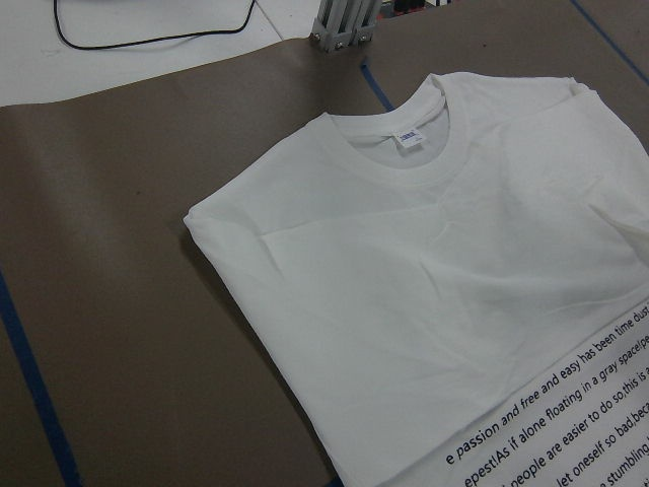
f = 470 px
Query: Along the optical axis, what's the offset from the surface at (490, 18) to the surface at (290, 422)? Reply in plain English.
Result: Around -0.277 m, I think.
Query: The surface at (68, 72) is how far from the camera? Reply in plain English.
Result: Its depth is about 0.567 m.
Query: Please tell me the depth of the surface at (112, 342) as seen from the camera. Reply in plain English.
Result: Roughly 0.349 m from the viewpoint.
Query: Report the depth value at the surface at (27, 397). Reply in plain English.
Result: Somewhere near 0.321 m.
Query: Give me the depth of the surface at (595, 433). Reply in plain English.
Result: It's about 0.404 m away.
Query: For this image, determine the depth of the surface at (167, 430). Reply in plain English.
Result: Looks like 0.332 m.
